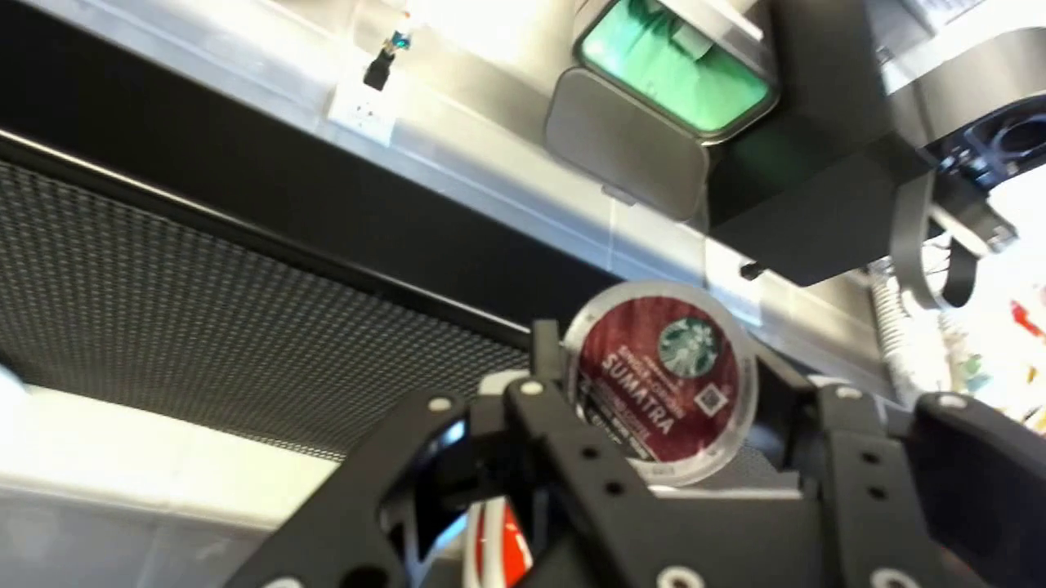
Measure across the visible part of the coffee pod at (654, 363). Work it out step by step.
True span ≈ 5.0 cm
Opposite edges: (590, 300), (739, 447)
Span in the image = sqrt((739 - 590)^2 + (447 - 300)^2) = 209 px
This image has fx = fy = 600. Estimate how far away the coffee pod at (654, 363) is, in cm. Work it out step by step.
Depth = focal length * true span / span in the image = 600 * 5.0 / 209 = 14.4 cm
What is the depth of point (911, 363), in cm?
113.2
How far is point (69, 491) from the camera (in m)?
0.41
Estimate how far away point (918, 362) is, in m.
1.14
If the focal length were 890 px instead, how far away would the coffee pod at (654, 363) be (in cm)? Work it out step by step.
Depth = focal length * true span / span in the image = 890 * 5.0 / 209 = 21.3 cm
